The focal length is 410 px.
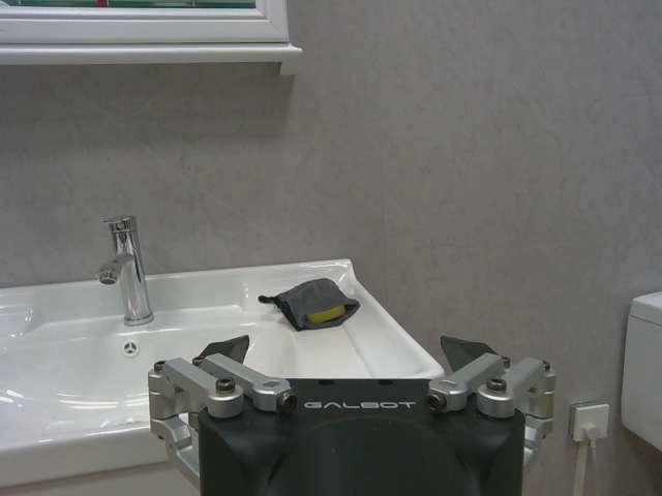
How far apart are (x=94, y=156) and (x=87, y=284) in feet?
0.78

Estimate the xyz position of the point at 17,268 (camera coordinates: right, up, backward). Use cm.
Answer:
(-57.0, -3.3, -73.9)

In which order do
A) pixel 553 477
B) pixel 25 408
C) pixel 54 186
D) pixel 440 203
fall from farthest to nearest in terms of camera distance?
pixel 553 477
pixel 440 203
pixel 54 186
pixel 25 408

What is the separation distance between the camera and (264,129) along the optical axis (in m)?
0.77

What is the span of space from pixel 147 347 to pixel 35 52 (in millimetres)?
480

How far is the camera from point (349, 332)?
60.9 cm

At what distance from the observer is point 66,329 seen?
71.1 cm

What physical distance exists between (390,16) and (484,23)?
0.20m

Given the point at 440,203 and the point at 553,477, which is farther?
the point at 553,477

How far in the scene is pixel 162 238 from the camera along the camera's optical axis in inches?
30.40

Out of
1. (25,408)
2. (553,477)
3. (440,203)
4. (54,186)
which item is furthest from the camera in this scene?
(553,477)

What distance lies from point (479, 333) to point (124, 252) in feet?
2.45

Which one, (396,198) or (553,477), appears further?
(553,477)

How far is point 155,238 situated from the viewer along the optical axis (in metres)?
0.77

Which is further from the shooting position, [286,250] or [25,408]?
[286,250]

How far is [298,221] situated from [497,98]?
1.590 ft

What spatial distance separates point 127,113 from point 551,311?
98.6cm

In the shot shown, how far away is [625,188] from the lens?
911 mm

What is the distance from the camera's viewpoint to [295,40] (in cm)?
75.4

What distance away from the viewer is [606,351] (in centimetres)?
96.8

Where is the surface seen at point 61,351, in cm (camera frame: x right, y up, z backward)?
(-43.1, -16.5, -65.3)

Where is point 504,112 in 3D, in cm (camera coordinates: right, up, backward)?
(37.3, 29.0, -84.0)

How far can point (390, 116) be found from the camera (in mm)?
806
